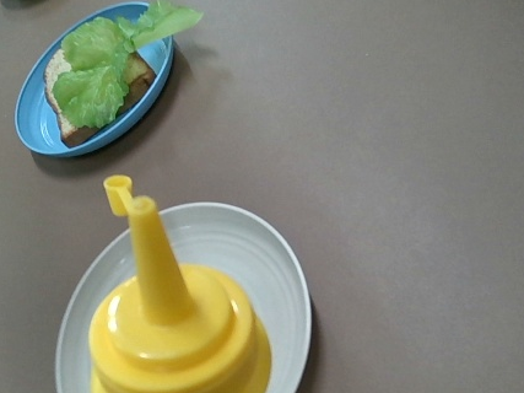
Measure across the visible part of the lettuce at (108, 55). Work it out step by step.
Physical size ≈ 14.5 cm
Edge pixels: (62, 109), (157, 0)
Size in the image = sqrt((157 - 62)^2 + (109 - 0)^2) = 145 px
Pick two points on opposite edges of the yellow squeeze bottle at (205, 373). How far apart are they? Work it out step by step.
Physical size ≈ 4.1 cm
Edge pixels: (92, 361), (268, 380)
Size in the image = sqrt((268 - 92)^2 + (380 - 361)^2) = 177 px
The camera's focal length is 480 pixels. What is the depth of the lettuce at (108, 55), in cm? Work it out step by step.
Depth = focal length * physical size / size in the image = 480 * 14.5 / 145 = 48.0 cm
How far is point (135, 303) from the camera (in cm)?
10.9
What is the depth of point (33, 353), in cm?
40.7
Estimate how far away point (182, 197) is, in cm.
41.1
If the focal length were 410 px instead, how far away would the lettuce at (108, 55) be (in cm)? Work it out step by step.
Depth = focal length * physical size / size in the image = 410 * 14.5 / 145 = 41.0 cm
